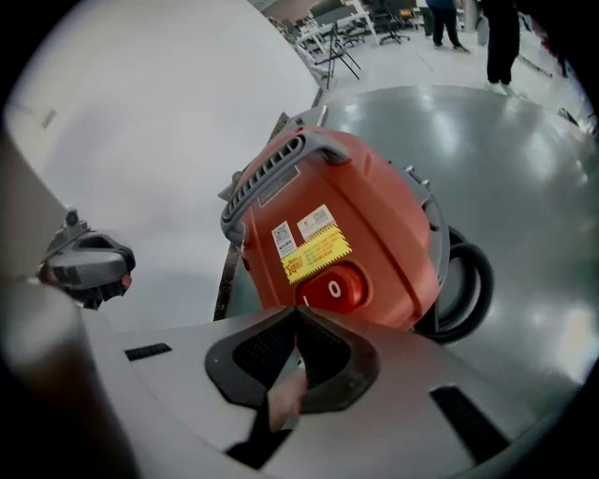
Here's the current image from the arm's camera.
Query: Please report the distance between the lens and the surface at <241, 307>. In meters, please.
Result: 0.778 m.
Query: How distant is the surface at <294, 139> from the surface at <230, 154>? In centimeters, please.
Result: roughly 88.1 cm
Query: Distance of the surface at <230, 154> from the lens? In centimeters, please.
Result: Maybe 75.4 cm.
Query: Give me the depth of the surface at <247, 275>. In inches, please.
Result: Looks like 32.1 in.
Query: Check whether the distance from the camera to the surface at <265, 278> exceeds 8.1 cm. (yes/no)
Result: yes
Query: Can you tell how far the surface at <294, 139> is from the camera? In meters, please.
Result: 0.108 m from the camera.
